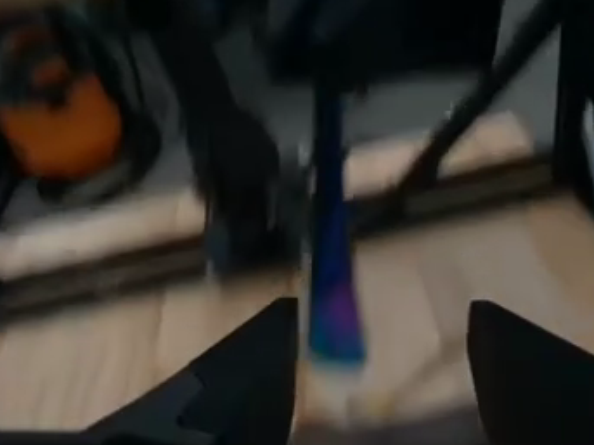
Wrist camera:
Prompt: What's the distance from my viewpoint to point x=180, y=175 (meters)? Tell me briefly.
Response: 2.51m.

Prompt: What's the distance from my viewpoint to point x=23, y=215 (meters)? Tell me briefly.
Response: 2.52m.

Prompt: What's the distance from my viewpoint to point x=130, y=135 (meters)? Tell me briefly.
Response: 2.76m.

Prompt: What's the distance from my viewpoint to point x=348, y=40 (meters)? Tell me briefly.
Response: 0.12m.

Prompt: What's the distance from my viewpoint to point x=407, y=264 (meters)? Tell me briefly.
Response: 0.59m.

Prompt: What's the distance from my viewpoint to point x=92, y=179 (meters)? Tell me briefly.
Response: 2.60m.

